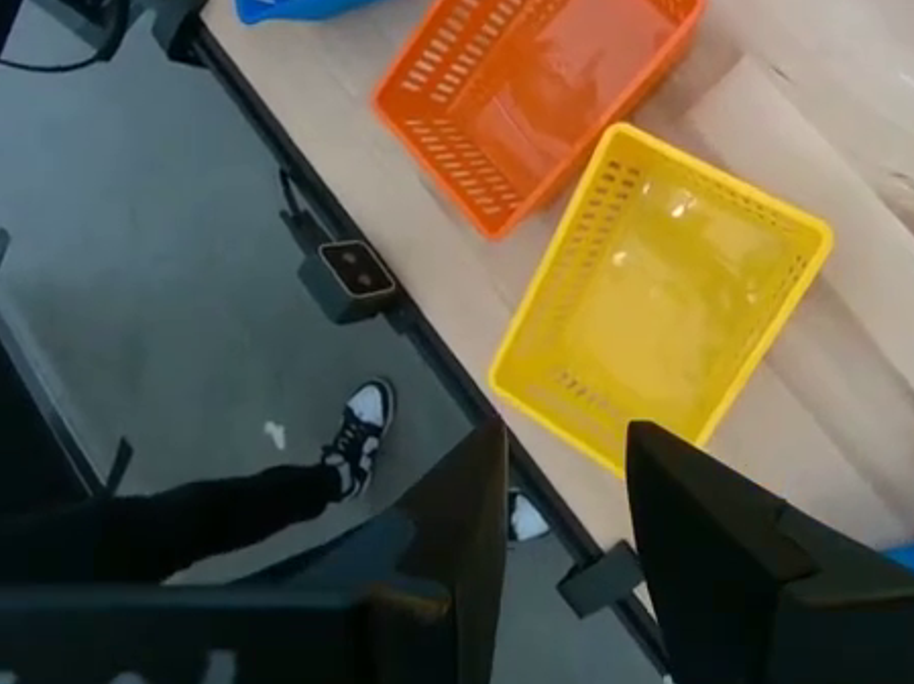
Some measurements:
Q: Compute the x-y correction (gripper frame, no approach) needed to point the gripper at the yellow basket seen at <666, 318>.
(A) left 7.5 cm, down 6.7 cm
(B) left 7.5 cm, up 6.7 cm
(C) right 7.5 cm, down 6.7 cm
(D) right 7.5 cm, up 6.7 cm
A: C
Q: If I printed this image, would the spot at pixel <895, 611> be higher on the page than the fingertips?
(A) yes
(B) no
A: B
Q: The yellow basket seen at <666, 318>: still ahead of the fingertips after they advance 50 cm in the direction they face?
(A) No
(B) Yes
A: A
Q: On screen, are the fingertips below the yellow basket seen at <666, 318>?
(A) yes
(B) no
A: A
